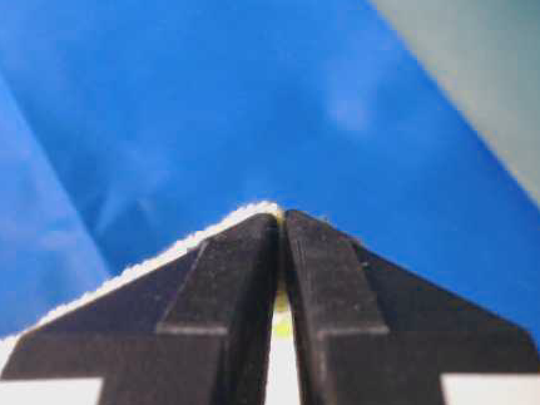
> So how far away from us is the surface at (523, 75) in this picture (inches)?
12.2in.
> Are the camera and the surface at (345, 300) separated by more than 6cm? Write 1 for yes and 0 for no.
1
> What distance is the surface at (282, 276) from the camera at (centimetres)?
14.8cm.
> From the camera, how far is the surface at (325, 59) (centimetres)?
33.6cm.
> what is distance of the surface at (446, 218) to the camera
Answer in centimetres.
30.5cm.
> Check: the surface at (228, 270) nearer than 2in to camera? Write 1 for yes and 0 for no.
0
